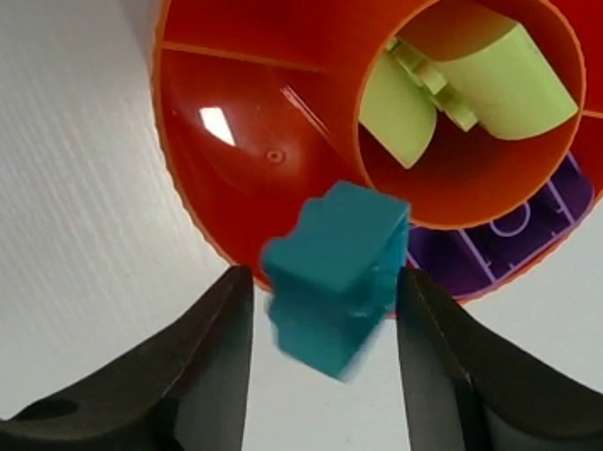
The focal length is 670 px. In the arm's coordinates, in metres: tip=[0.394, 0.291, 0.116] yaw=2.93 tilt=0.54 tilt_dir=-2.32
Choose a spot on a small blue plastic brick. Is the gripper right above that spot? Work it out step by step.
Small blue plastic brick: pixel (333, 269)
Spot straight below the gripper: (324, 280)
Error right in the image ≈ -0.002 m
Error up in the image ≈ 0.010 m
Image right, in the arm's axes = (cos(yaw), sin(yaw)) = (cos(2.93), sin(2.93)) = (-0.978, 0.210)
Image up, in the arm's axes = (-sin(yaw), cos(yaw)) = (-0.210, -0.978)
Move = error right * image right + error up * image up = -0.002 * (-0.978, 0.210) + 0.010 * (-0.210, -0.978) = (0.000, -0.010) m
Target = tip + move = (0.394, 0.291) + (0.000, -0.010) = (0.394, 0.281) m
Distance to move = sqrt(0.000^2 + (-0.010)^2) = 0.010 m
Lined up (within 0.02 m)? 0.010 < 0.02, so yes
